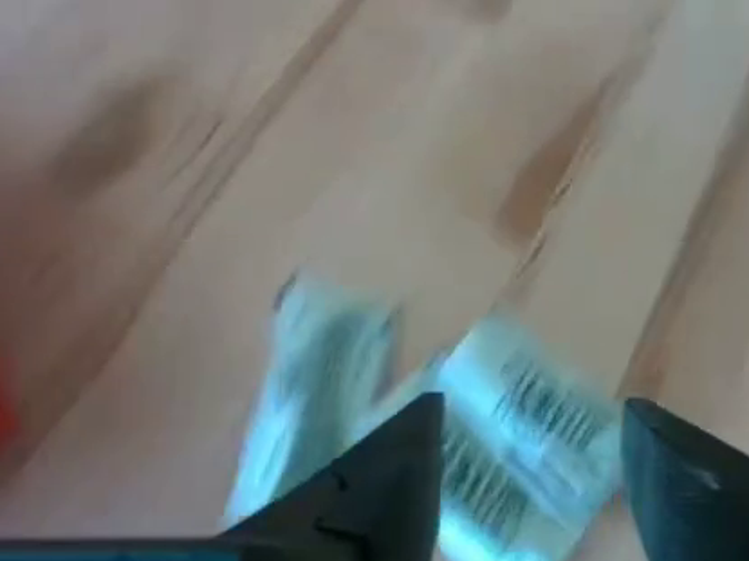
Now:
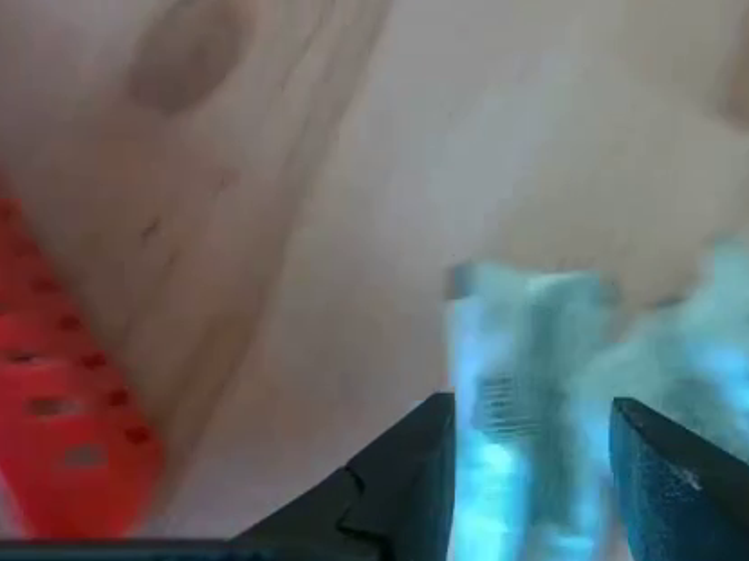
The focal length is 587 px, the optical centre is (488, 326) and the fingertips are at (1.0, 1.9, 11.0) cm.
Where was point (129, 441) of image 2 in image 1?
out of view
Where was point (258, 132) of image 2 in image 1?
[142, 213]
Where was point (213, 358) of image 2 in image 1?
[76, 365]
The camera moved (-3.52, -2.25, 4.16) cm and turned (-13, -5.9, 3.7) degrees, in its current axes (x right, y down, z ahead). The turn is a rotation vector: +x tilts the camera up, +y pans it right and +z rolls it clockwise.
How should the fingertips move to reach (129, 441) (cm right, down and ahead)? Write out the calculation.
In image 1: out of view, so can't triangulate
Estimated depth ≈ 9.7 cm
Right of the camera = (x - centre x) · depth / focal length = (129 - 488) · 9.7 / 587 = -5.9 cm
Down from the camera = (y - centre y) · depth / focal length = (441 - 326) · 9.7 / 587 = 1.9 cm
From the fingertips = (right, down, depth) - fingertips = (-5.9, 1.9, 9.7) - (1.0, 1.9, 11.0) = (-6.9, 0.0, -1.3) cm
Would the fingertips close on that exact spot? no
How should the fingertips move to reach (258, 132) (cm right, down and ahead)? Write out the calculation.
In image 1: (142, 213)
Lens distortion: small
Without the rotation = (142, 213) rotated by (13, 5.9, -3.7) degrees = (189, 98)
Parallax in x = 189 - 258 = -69 px
Pixels from centre = 189 - 488 = -299 px
Depth = (focal length · move right - pixels from centre · move ahead) / parallax = (587 · (-3.52) - (-299) · 4.16) / (-69) = (-2066.24 - (-1243.84)) / (-69) = -822.4 / (-69) = 11.9 cm
Right of the camera = (x - centre x) · depth / focal length = (258 - 488) · 11.9 / 587 = -4.7 cm
Down from the camera = (y - centre y) · depth / focal length = (132 - 326) · 11.9 / 587 = -3.9 cm
From the fingertips = (right, down, depth) - fingertips = (-4.7, -3.9, 11.9) - (1.0, 1.9, 11.0) = (-5.7, -5.8, 0.9) cm
Would the fingertips close on that exact spot? no
